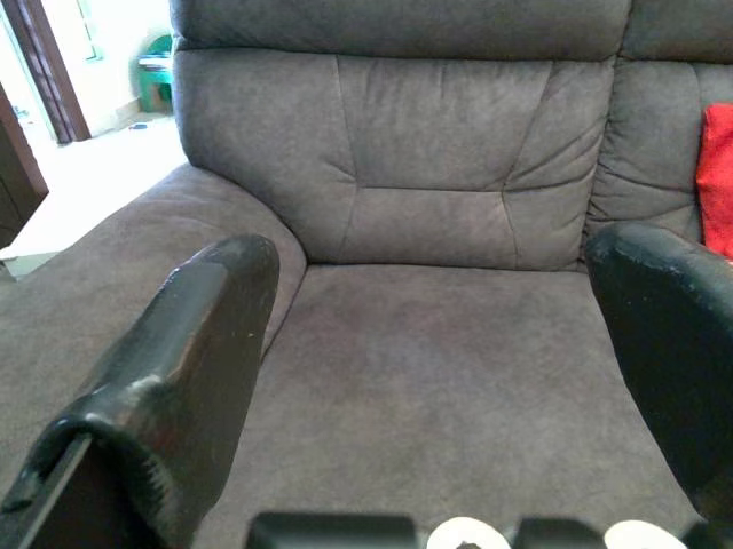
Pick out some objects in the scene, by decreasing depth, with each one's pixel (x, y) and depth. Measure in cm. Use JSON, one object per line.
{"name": "gray fabric sofa", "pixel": [428, 181], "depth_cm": 71.3}
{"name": "red cushion", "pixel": [715, 167], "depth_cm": 67.9}

